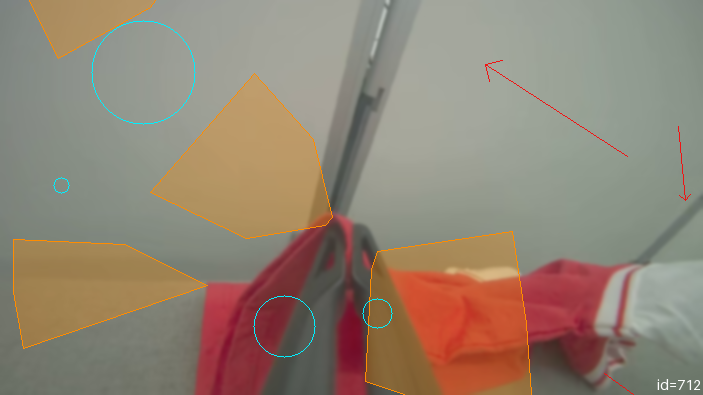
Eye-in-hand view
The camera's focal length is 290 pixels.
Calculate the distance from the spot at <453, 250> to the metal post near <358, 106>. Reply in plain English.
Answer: 41.8 centimeters or so.
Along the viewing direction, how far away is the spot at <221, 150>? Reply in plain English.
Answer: It's about 40.3 centimeters away.
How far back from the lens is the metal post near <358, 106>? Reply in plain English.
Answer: The depth is 42.1 centimeters.
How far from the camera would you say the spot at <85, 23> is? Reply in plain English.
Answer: The spot at <85, 23> sits about 28.5 centimeters away.
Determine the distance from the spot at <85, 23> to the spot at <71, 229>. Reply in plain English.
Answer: 29.8 centimeters
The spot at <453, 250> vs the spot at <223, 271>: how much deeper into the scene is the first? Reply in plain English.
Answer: About 12.8 centimeters further away.
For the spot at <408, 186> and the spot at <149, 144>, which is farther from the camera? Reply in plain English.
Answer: The spot at <408, 186> is deeper.
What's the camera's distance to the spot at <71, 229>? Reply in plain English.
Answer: Around 41.7 centimeters.
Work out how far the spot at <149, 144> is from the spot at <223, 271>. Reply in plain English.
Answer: Best guess: 26.6 centimeters.
